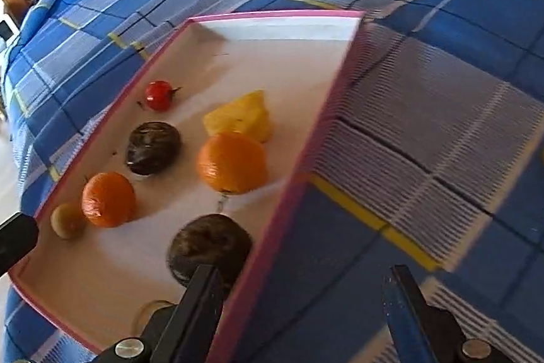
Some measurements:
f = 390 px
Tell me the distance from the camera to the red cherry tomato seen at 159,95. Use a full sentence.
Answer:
From where the picture was taken, the red cherry tomato seen at 159,95 is about 31 cm away.
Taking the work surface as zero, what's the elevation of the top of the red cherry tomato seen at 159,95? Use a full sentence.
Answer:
The top of the red cherry tomato seen at 159,95 is 2 cm above the work surface.
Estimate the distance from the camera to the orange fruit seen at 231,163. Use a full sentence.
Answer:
Along the camera's viewing axis, the orange fruit seen at 231,163 is 22 cm out.
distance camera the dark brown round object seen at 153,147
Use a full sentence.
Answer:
From where the picture was taken, the dark brown round object seen at 153,147 is about 26 cm away.
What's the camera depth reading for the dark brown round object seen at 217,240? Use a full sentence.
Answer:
The dark brown round object seen at 217,240 has a depth from the camera of 20 cm.
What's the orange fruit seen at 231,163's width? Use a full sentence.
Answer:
The orange fruit seen at 231,163 has a width of 4 cm.
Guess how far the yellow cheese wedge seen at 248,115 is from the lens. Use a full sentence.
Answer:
From the lens, the yellow cheese wedge seen at 248,115 is about 24 cm away.
